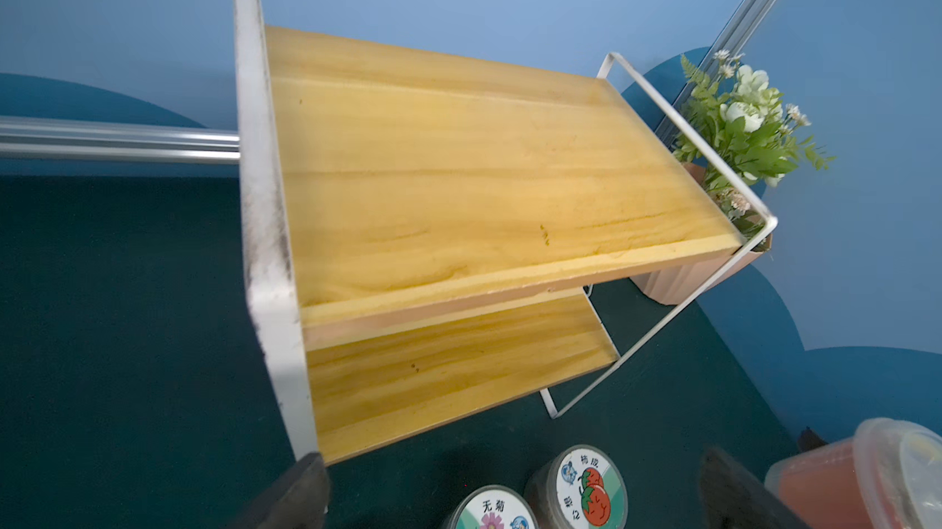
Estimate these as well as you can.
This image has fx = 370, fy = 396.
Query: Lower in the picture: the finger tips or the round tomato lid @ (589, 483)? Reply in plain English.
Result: In the picture, the round tomato lid @ (589, 483) appears lower than the finger tips.
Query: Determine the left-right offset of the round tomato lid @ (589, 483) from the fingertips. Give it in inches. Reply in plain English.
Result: To line the gripper up with the round tomato lid @ (589, 483), it needs to move 3 in to the right.
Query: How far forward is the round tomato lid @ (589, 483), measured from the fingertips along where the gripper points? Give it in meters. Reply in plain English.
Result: The remaining forward travel before the fingers are even with the round tomato lid @ (589, 483) is 0.17 m.
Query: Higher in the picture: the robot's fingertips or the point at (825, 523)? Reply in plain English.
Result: The robot's fingertips are higher in the picture.
